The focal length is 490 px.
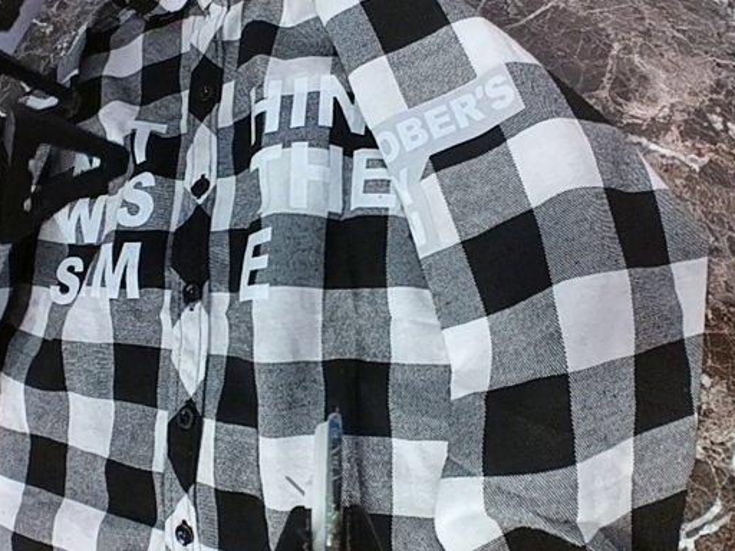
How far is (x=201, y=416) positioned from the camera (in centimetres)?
25.6

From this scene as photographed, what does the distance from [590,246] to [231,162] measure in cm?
20.3

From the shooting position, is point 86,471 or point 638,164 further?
point 86,471

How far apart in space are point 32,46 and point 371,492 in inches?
20.98

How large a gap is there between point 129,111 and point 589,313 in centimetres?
31.3

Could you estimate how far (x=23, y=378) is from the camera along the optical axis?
0.917 ft

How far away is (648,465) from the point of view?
185 mm

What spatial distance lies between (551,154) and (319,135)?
116 millimetres

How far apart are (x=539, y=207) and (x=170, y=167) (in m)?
0.224

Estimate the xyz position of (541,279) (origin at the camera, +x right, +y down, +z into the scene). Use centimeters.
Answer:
(7.1, 0.1, 19.3)

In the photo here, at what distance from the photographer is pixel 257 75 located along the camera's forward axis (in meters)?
0.263

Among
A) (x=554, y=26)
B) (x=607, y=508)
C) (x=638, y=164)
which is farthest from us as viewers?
(x=554, y=26)

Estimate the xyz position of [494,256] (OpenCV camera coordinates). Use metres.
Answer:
(0.056, -0.008, 0.213)

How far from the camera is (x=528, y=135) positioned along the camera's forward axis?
0.203 meters

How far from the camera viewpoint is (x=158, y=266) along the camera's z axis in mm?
276

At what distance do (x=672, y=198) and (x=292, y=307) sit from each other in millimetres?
191

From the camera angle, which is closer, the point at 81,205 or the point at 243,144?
the point at 243,144

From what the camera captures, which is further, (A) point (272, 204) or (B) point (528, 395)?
(A) point (272, 204)

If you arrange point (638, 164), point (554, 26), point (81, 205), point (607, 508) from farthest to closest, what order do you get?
point (81, 205)
point (554, 26)
point (638, 164)
point (607, 508)

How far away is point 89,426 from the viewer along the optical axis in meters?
0.275

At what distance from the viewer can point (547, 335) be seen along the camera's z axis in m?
0.183

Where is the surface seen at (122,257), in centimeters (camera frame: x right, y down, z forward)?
(-14.9, -1.1, 27.4)

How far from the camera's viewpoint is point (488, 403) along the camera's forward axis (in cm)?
19.2
